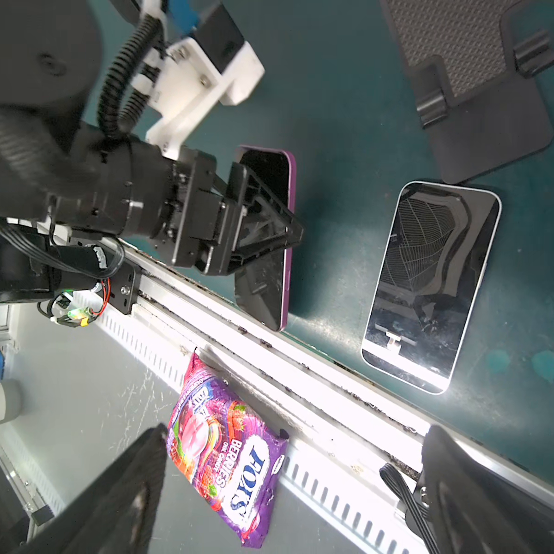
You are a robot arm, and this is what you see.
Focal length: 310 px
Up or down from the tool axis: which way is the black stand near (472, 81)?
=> up
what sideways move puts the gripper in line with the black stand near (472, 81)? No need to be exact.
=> right 10 cm
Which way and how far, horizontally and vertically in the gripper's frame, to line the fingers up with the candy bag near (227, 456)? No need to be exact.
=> left 7 cm, down 23 cm
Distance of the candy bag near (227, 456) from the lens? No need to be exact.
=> approximately 33 cm
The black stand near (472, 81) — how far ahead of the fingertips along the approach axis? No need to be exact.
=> approximately 14 cm
